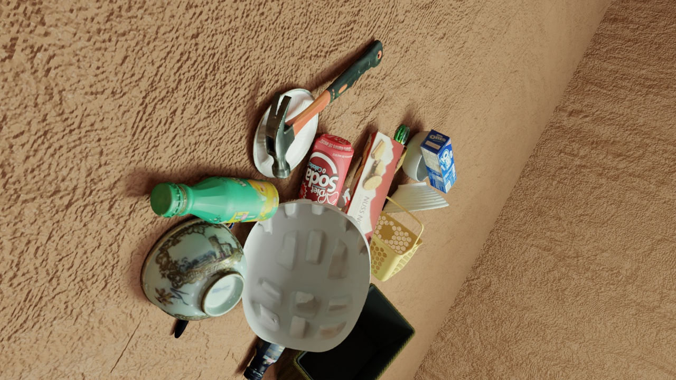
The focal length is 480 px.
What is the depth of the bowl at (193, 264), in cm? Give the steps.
Edge pixels: (141, 269), (246, 269)
Physical span ≈ 15.5 cm
Apparent span = 246 - 141 = 105 px
Depth = focal length * physical span / apparent span = 480 * 15.5 / 105 = 70.9 cm
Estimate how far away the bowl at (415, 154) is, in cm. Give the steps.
Edge pixels: (418, 132), (417, 181)
Physical span ≈ 12.9 cm
Apparent span = sqrt((418 - 417)^2 + (181 - 132)^2) = 49 px
Depth = focal length * physical span / apparent span = 480 * 12.9 / 49 = 126.4 cm
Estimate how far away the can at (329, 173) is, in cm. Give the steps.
Edge pixels: (337, 136), (317, 202)
Physical span ≈ 12.9 cm
Apparent span = sqrt((337 - 317)^2 + (202 - 136)^2) = 69 px
Depth = focal length * physical span / apparent span = 480 * 12.9 / 69 = 89.7 cm
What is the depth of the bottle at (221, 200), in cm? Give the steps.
Edge pixels: (149, 199), (278, 199)
Physical span ≈ 18.6 cm
Apparent span = 278 - 149 = 129 px
Depth = focal length * physical span / apparent span = 480 * 18.6 / 129 = 69.2 cm
